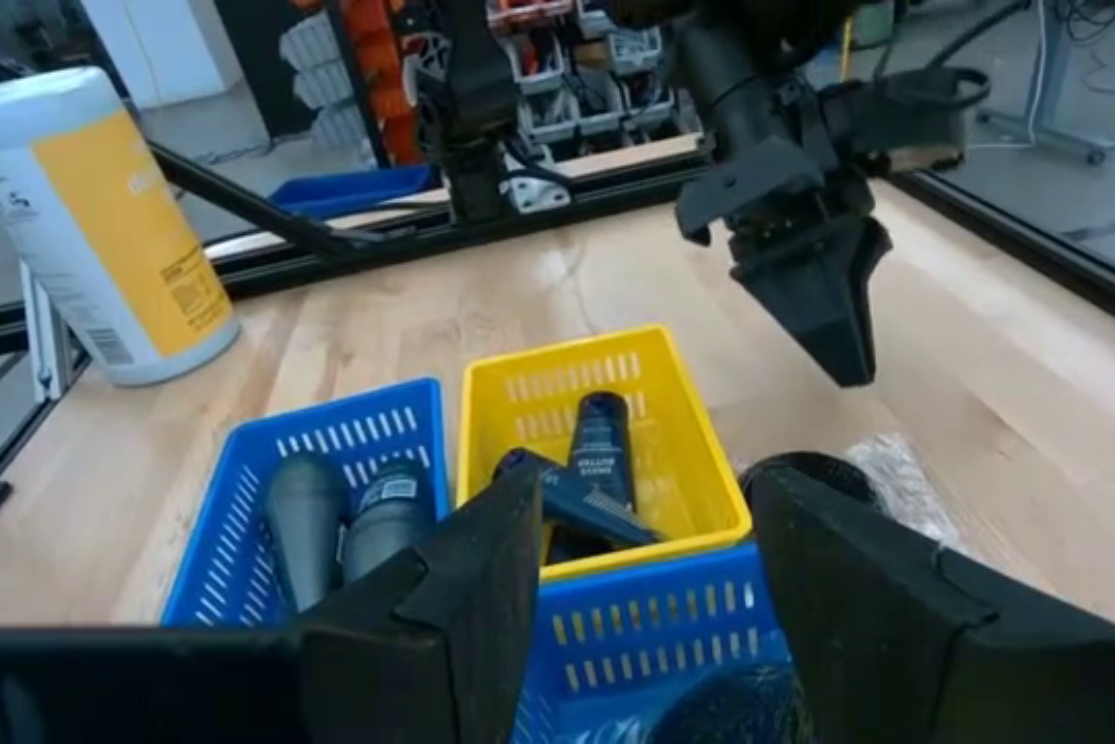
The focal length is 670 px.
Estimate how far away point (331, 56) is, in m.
2.367
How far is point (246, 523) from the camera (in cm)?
32.0
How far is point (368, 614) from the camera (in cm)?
6.0
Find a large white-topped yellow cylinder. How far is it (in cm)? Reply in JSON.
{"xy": [83, 220], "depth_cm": 44.5}
